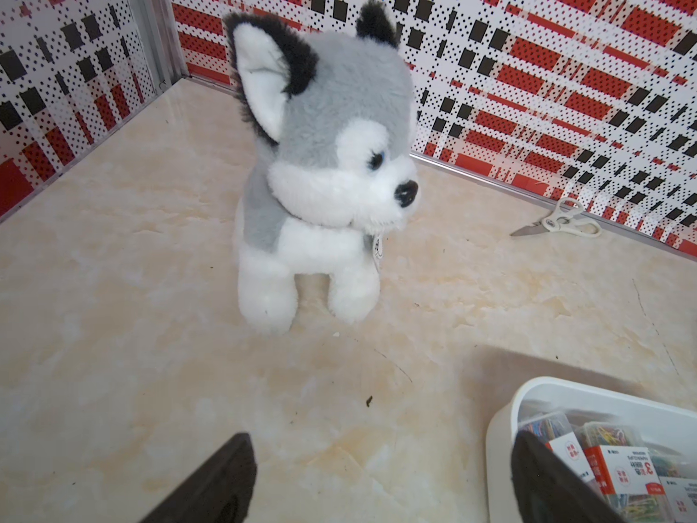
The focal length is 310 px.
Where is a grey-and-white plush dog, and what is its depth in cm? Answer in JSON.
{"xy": [325, 90], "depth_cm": 15.8}
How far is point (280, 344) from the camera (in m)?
0.292
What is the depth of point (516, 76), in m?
0.460
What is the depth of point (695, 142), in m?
0.488
